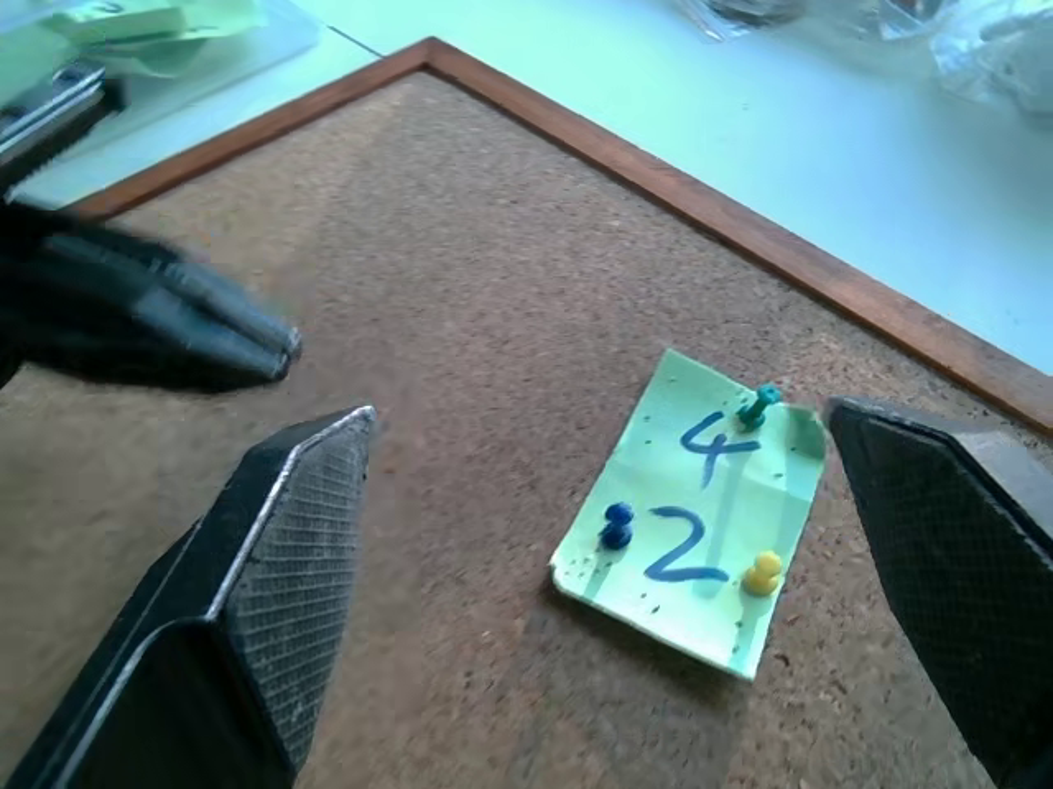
Question: What depth does the camera see the yellow pushpin near (762,576) at? Measure in centimeters.
Answer: 15.1 centimetres.

Question: Tell me if the green note near (718,500) is wider than 10 centimetres.
Answer: No.

Question: the green pushpin near (751,415) vs the corkboard near (477,286), which is further away
Answer: The corkboard.

